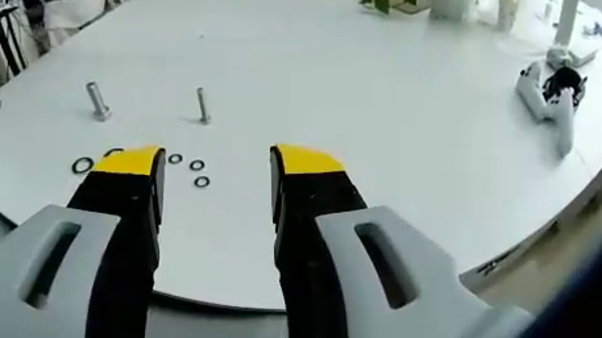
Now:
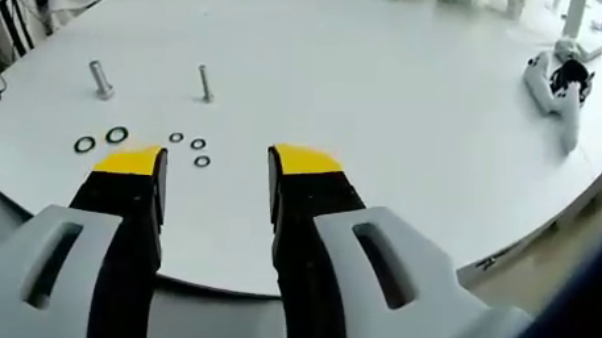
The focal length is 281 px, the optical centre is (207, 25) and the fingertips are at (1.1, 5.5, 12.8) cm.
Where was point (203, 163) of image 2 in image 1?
[202, 184]
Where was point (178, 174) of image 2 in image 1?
[176, 194]
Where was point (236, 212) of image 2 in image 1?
[235, 227]
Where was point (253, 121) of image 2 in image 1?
[250, 137]
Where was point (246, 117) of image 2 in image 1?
[244, 134]
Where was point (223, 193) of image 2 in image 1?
[222, 211]
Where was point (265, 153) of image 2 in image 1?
[267, 152]
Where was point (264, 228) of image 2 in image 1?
[264, 237]
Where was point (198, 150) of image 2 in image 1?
[197, 171]
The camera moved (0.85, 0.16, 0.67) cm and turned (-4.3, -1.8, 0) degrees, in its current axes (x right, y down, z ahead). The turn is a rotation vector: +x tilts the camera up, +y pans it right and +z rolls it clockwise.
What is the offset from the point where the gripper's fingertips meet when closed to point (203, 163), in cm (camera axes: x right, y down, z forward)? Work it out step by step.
Same point in image 1: (202, 184)
Lens distortion: too large to triangulate
Estimated depth ≈ 30.4 cm
Right of the camera ≈ -0.4 cm
Down from the camera ≈ 16.5 cm
Offset = (right, down, depth) − fingertips = (-0.4, 16.5, 30.4) − (1.1, 5.5, 12.8) = (-1.5, 11.0, 17.6) cm
Between the fingers? no
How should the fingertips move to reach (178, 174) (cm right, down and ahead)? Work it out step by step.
Same point in image 1: (176, 194)
Lens distortion: too large to triangulate
Estimated depth ≈ 29.2 cm
Right of the camera ≈ -3.3 cm
Down from the camera ≈ 17.4 cm
Offset = (right, down, depth) − fingertips = (-3.3, 17.4, 29.2) − (1.1, 5.5, 12.8) = (-4.4, 11.9, 16.4) cm
Between the fingers? no
